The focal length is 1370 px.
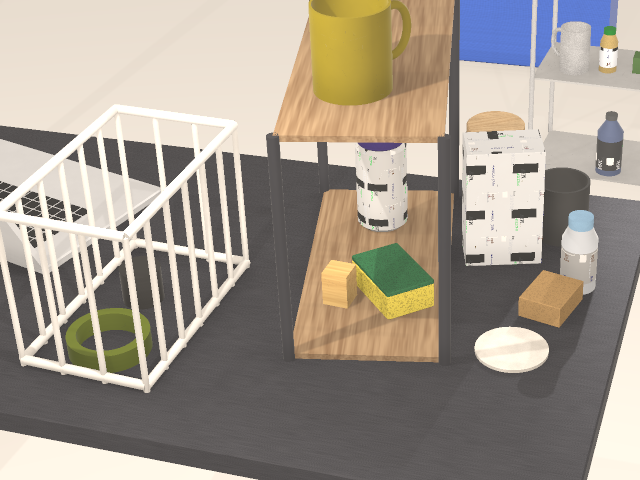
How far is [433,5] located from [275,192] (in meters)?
0.405

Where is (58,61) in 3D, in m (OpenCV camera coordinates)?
(-0.821, -0.560, 4.300)

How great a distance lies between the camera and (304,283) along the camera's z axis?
1715mm

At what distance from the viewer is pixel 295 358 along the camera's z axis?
159.3cm

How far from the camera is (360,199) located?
1798 mm

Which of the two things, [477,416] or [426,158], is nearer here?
[477,416]

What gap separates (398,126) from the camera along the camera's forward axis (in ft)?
4.746

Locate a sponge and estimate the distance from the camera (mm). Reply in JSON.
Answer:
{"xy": [393, 281], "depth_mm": 1637}

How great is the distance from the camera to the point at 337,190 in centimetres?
191.3

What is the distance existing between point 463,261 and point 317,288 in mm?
196

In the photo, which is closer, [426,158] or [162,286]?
[162,286]

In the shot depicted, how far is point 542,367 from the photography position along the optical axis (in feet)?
5.103

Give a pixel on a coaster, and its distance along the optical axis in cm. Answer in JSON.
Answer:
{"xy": [511, 349], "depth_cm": 158.1}

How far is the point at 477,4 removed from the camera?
4.043 m

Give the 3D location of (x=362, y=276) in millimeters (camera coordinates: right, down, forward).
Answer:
(52, 45, 1675)

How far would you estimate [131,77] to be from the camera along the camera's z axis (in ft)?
13.677

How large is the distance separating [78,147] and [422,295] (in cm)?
44.8

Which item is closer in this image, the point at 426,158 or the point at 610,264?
the point at 610,264

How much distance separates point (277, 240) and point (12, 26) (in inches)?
129.72
